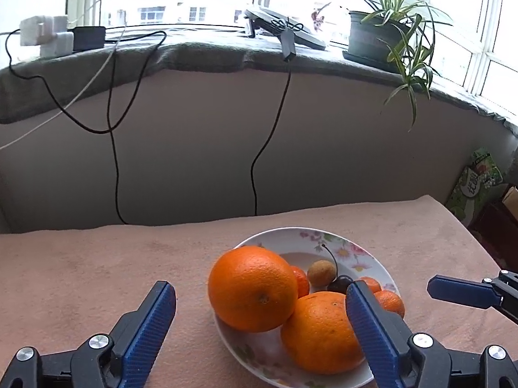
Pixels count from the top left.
<question>Judging by the image, how wide do you think the big orange located at (252, 283) is? No need to be exact.</question>
<answer>Approx. 6 centimetres.</answer>
<question>Of the floral plate and the big orange located at (252, 283), which has the smaller depth?</question>
<answer>The big orange.</answer>
<question>How far does the floral plate located at (262, 355) sit from the potted plant located at (391, 34)? No need to be exact.</question>
<answer>Approx. 55 centimetres.</answer>
<question>Range to the potted plant? No need to be exact.</question>
<answer>Approx. 41 centimetres.</answer>
